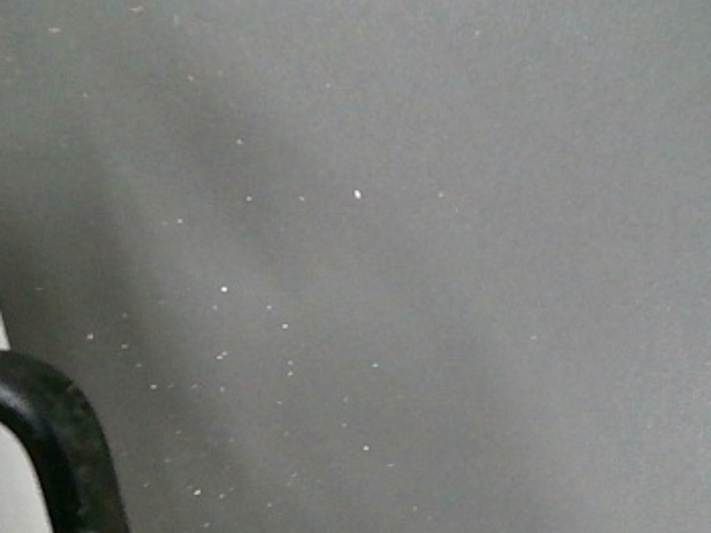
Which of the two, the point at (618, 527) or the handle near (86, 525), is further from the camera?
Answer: the point at (618, 527)
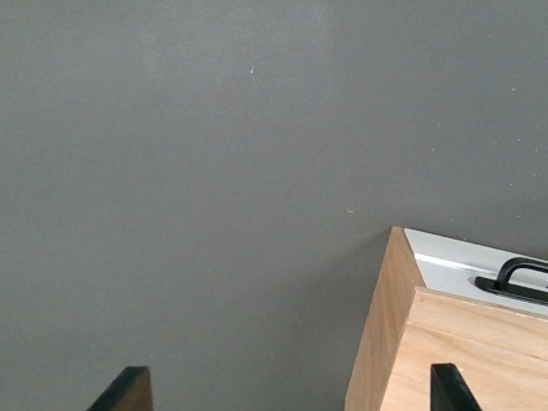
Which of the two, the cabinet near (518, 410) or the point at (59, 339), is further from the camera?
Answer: the point at (59, 339)
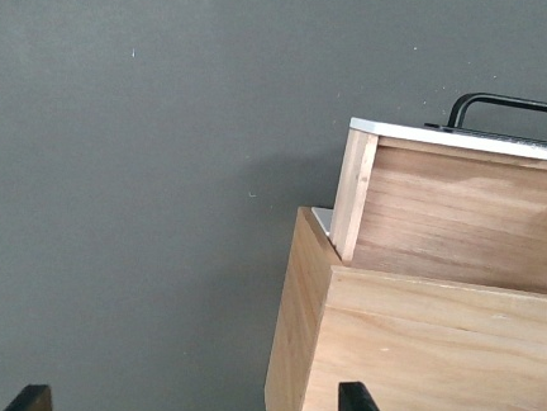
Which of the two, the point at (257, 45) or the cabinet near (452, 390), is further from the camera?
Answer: the point at (257, 45)
